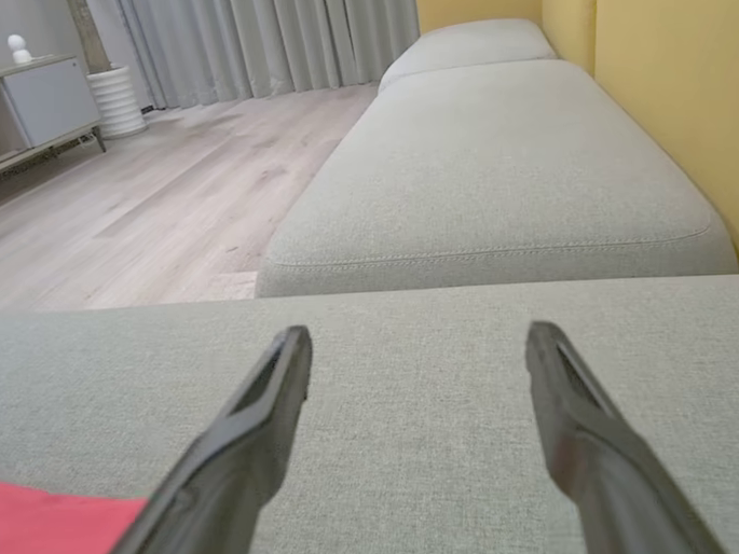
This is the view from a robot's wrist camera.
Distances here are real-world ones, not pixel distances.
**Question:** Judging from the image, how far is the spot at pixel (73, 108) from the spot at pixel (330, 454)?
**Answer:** 119.6 inches

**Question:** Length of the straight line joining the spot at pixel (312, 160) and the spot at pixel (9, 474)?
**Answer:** 78.1 inches

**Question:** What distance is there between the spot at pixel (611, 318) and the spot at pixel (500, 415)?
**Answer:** 5.1 inches

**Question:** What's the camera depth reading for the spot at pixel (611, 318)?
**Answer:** 14.2 inches

